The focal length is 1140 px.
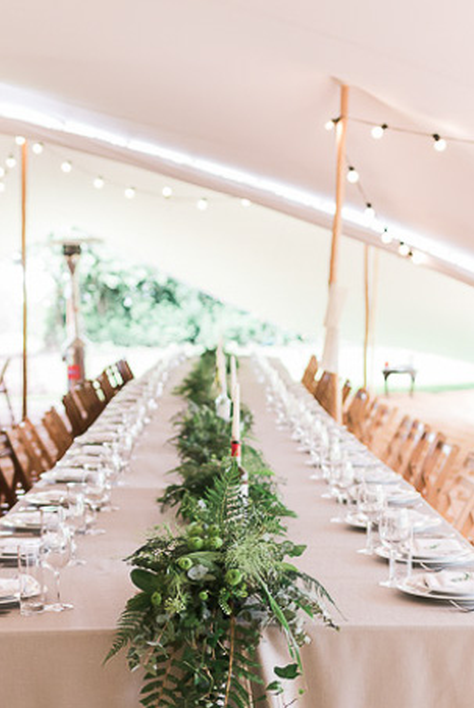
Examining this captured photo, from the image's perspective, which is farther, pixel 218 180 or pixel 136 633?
pixel 218 180

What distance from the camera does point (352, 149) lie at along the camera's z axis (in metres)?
8.41

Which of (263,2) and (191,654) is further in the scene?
(263,2)

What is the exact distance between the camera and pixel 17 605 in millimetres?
2815

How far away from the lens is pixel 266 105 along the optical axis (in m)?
7.67

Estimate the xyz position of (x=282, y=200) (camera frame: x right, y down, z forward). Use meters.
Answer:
(0.47, -1.60, 12.00)

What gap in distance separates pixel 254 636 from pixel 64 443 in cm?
578

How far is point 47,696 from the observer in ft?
8.60

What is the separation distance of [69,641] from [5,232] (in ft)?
47.2

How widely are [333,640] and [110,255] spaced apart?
18.5 metres

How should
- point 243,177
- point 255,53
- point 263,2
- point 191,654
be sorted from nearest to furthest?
point 191,654
point 263,2
point 255,53
point 243,177

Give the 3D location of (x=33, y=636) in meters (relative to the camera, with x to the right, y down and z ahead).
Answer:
(-0.47, 0.65, 2.62)

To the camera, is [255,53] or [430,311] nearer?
[255,53]

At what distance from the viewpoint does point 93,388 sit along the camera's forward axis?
11.0 m

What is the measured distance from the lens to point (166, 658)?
259 cm

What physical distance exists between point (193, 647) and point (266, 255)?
13931mm

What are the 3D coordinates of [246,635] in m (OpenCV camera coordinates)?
(0.02, 0.64, 2.59)

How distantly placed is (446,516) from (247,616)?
142 inches

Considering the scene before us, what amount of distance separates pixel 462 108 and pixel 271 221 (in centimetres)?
953

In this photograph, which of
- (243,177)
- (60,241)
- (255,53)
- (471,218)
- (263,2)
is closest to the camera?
(263,2)

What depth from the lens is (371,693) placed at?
2.64m

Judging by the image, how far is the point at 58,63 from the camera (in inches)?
318

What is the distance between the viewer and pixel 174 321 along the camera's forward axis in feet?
69.2
